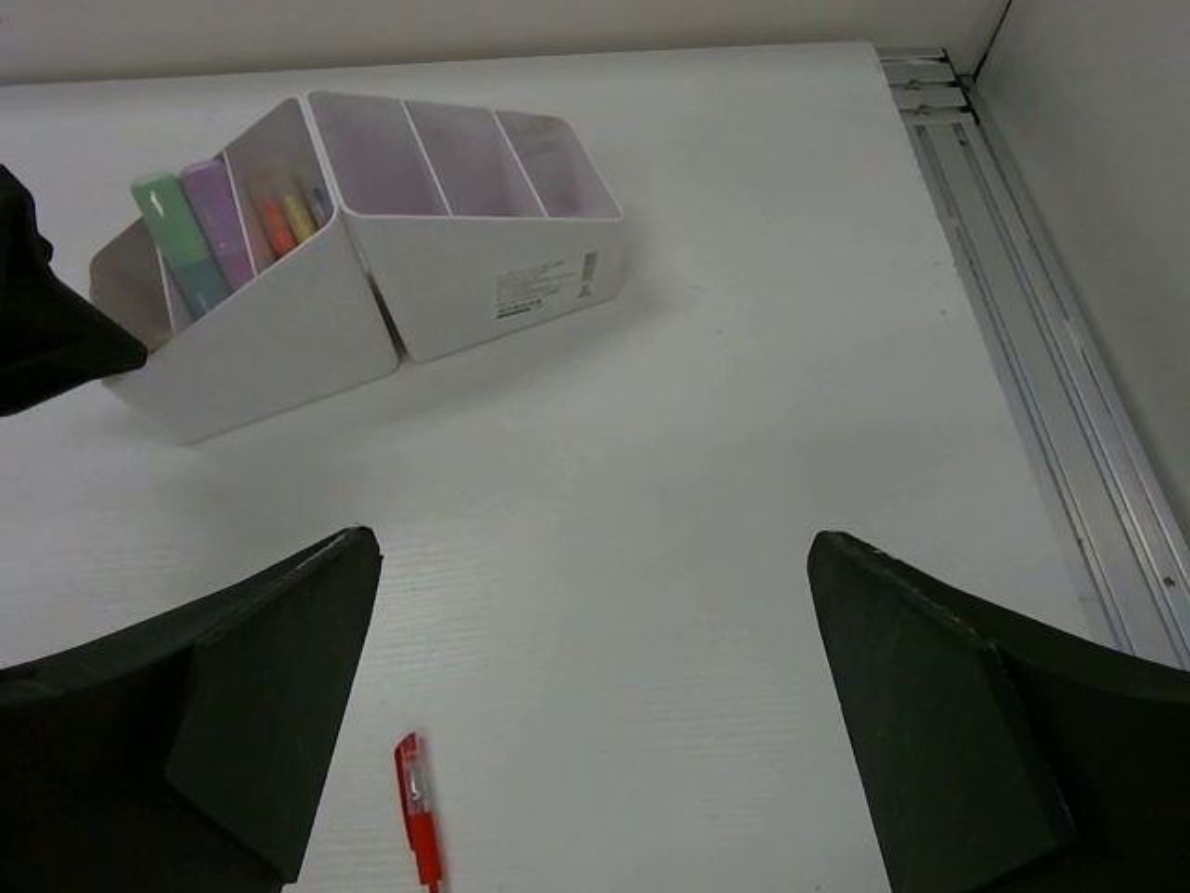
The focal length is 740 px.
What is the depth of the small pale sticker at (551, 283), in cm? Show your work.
True span: about 6.1 cm
Edges: (496, 298), (593, 273)
Span in the image = sqrt((593 - 496)^2 + (298 - 273)^2) = 100 px
Distance from the camera = focal length * true span / span in the image = 740 * 6.1 / 100 = 45.1 cm
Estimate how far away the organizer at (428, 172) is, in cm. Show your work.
True span: about 15.5 cm
Edges: (295, 99), (389, 373)
Span in the image = sqrt((389 - 295)^2 + (373 - 99)^2) = 290 px
Distance from the camera = focal length * true span / span in the image = 740 * 15.5 / 290 = 39.6 cm
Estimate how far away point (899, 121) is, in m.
0.554
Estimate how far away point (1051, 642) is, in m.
0.085
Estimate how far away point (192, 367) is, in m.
0.378
